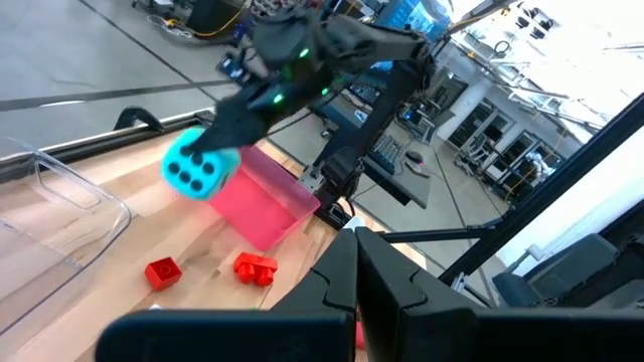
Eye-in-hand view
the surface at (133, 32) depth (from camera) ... 334 centimetres
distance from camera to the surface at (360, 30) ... 42 centimetres
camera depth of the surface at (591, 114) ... 417 centimetres
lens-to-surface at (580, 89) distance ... 412 centimetres
